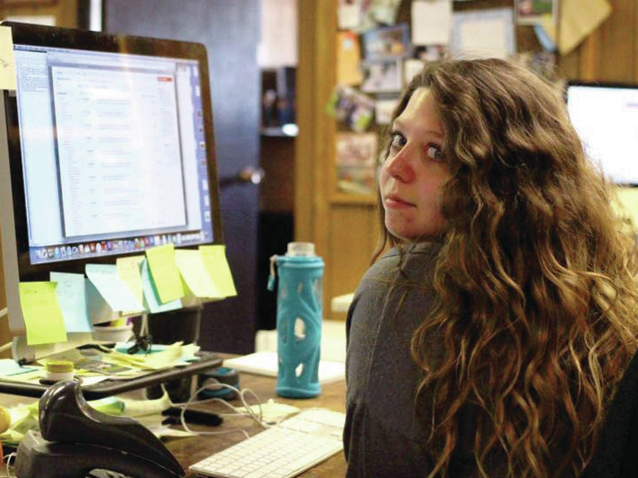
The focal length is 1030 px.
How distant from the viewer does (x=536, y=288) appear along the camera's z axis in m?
1.05

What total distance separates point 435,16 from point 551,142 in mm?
3162

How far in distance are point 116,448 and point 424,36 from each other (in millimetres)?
3421

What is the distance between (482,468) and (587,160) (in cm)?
38

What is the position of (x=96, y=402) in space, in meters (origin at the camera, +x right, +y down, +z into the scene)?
(-0.31, 0.23, 1.41)

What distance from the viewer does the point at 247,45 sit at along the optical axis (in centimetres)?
359

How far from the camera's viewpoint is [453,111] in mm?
1114

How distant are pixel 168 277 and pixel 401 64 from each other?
2.90 m

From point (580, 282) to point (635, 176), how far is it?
2406mm

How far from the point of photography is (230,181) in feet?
11.4

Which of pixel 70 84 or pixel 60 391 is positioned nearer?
pixel 60 391

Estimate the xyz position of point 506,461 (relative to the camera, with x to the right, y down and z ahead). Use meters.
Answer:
(0.18, 0.22, 1.01)

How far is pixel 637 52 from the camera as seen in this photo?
13.0ft

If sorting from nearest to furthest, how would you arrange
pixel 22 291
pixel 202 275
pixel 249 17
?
pixel 22 291
pixel 202 275
pixel 249 17

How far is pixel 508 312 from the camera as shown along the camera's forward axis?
3.42 ft

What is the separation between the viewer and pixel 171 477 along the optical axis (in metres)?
1.00

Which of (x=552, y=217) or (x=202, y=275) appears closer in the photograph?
(x=552, y=217)

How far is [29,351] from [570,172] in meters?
0.72

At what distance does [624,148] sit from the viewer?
3.32 m

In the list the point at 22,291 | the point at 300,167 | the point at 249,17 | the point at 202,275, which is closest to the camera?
the point at 22,291

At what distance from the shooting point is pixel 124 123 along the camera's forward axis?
4.78 feet

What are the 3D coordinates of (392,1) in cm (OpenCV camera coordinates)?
(30, -98, 424)

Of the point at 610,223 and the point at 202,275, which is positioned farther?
the point at 202,275
